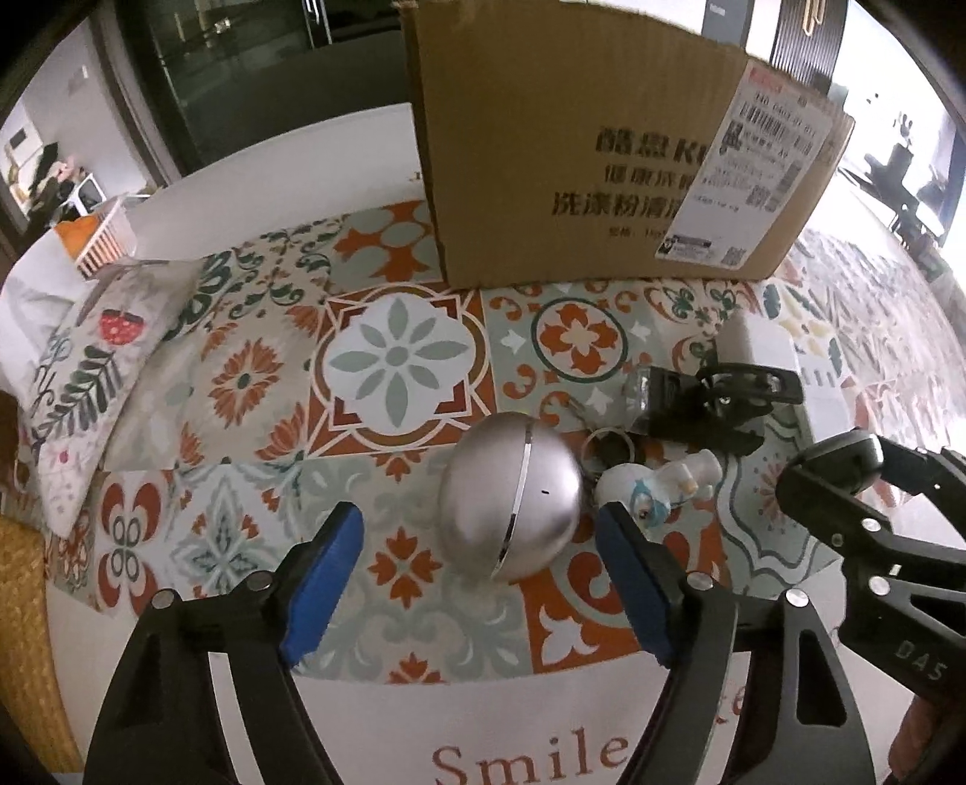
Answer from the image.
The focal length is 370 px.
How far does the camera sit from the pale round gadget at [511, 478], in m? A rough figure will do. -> 0.12 m
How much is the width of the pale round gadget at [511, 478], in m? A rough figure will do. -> 0.05 m
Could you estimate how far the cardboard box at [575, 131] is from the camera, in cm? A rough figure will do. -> 11 cm
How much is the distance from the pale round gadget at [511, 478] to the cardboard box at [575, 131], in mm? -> 134 mm
